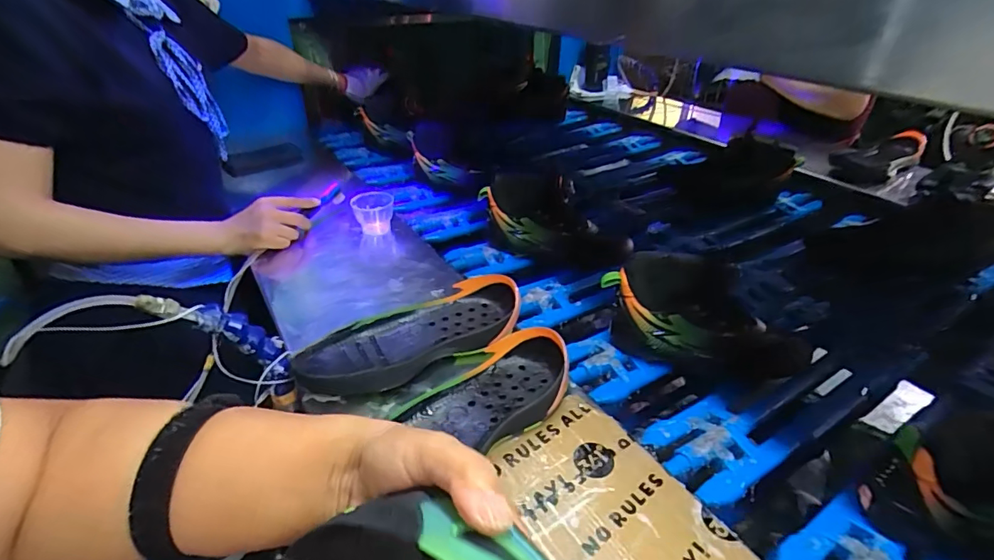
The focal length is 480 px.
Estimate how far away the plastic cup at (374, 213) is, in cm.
76.4
